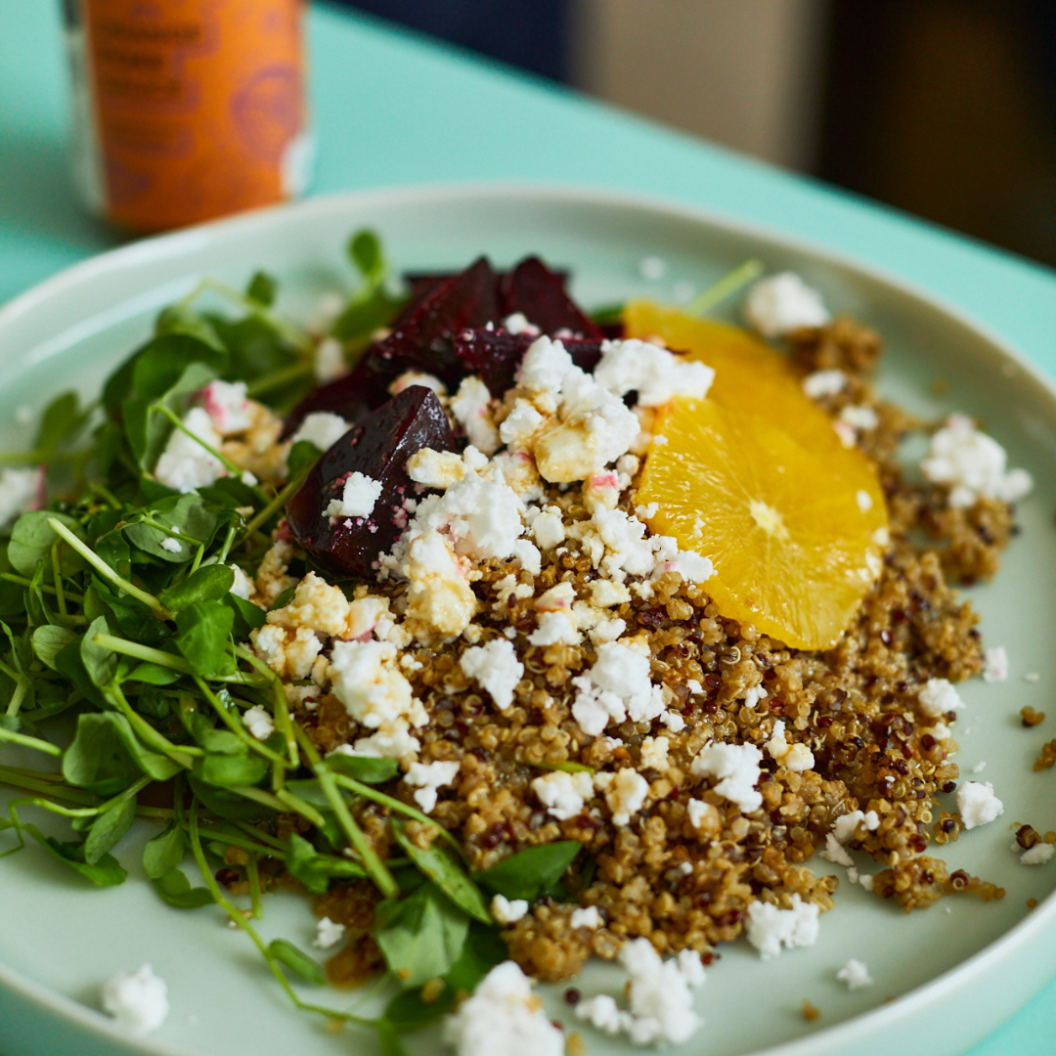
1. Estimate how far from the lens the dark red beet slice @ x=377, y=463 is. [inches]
15.2 in
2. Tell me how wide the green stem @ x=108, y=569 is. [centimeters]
0.2 cm
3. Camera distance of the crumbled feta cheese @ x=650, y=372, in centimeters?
40.0 cm
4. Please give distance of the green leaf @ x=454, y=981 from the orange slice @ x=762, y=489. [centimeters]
13.1 cm
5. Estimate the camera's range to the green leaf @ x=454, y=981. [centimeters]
34.1 cm
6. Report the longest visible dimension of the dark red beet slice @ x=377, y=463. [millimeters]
43 mm
